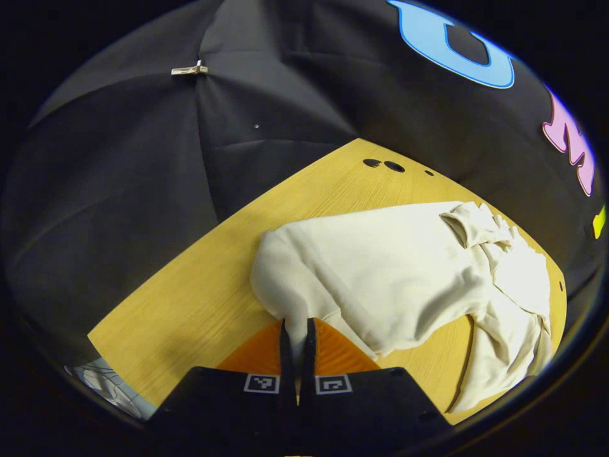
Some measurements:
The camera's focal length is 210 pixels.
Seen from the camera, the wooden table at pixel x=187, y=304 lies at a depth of 15.4 cm.
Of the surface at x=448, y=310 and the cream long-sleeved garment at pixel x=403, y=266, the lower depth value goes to the surface at x=448, y=310.
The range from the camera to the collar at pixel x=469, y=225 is 25.3 cm.
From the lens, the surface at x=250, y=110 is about 42.6 cm away.
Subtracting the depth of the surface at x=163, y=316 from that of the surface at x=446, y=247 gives 9.9 cm.
